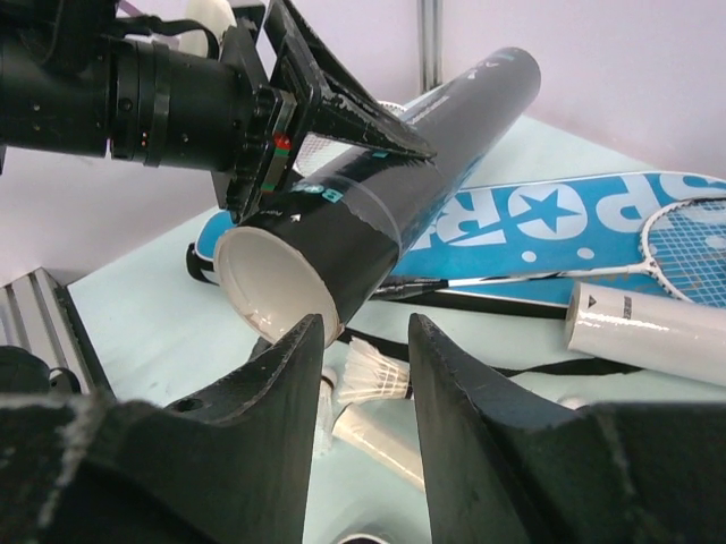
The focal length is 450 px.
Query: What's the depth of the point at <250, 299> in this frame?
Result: It's roughly 21.3 centimetres from the lens.
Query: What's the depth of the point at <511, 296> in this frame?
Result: It's roughly 45.9 centimetres from the lens.
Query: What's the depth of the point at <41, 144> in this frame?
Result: It's roughly 18.9 centimetres from the lens.
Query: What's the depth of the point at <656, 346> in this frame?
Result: It's roughly 36.2 centimetres from the lens.
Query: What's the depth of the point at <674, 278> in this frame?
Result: It's roughly 44.5 centimetres from the lens.
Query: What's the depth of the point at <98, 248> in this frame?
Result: It's roughly 64.1 centimetres from the lens.
